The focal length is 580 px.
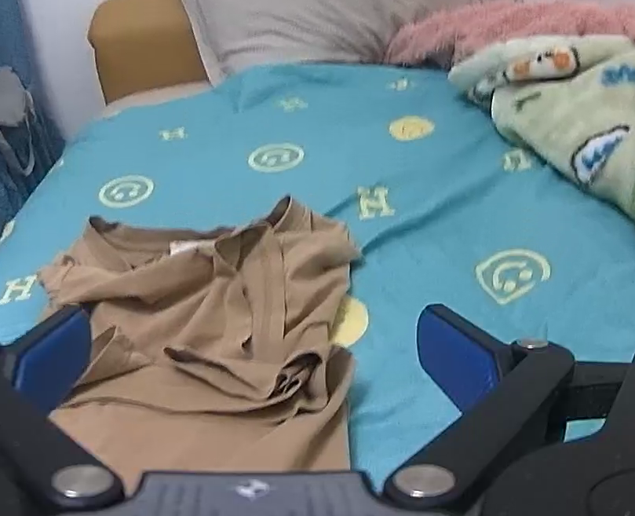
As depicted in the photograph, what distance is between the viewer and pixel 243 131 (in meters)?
0.84

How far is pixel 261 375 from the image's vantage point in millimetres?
388

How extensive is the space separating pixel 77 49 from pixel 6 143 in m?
0.37

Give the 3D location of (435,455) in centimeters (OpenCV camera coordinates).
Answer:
(1.5, 2.4, 6.7)

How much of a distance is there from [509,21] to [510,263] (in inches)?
17.92

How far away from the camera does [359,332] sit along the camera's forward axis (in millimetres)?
465

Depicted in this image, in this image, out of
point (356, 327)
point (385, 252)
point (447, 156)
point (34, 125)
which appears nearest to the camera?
point (356, 327)

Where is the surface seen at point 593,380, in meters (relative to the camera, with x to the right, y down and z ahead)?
(0.047, 0.022, 0.090)

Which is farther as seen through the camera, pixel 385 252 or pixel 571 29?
pixel 571 29

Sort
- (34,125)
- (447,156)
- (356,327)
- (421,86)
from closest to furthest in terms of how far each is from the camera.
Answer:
(356,327)
(447,156)
(421,86)
(34,125)

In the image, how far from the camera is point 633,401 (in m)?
0.07

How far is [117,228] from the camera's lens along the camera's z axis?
22.53 inches

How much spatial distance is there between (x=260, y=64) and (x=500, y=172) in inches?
20.82

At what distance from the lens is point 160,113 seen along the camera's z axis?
957 millimetres

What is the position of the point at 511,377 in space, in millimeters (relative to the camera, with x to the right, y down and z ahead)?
(30, 19, 86)

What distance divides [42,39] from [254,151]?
0.82 metres

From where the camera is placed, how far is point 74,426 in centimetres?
37.4

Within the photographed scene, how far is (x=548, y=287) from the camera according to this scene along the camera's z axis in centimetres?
50.7

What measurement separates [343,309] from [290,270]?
5.6cm

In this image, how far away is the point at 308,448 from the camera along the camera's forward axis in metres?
0.34

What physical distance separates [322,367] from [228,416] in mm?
71

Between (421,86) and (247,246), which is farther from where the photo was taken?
(421,86)
